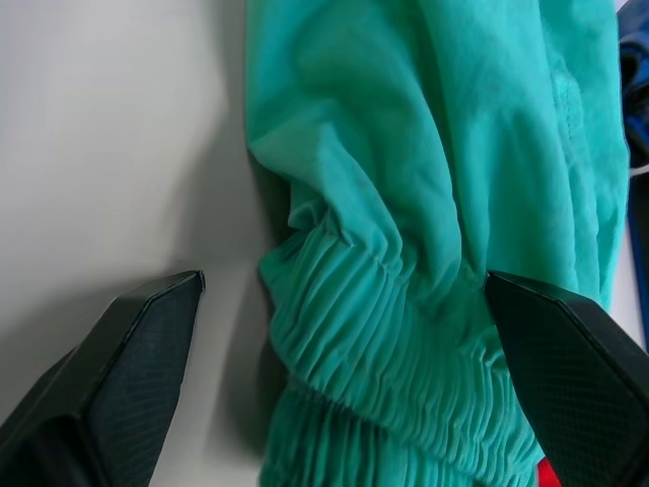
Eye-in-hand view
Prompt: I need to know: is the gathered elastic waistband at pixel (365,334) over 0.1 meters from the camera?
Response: No

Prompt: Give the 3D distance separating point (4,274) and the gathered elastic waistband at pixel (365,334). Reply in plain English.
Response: That's roughly 0.070 meters.

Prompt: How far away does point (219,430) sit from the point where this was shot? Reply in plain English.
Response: Depth: 0.093 meters.

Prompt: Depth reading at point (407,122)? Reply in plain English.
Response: The depth is 0.090 meters.

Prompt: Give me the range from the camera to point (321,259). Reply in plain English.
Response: About 0.083 meters from the camera.

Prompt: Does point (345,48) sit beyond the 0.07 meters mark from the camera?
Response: Yes

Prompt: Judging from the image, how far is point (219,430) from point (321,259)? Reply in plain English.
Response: Around 0.049 meters.

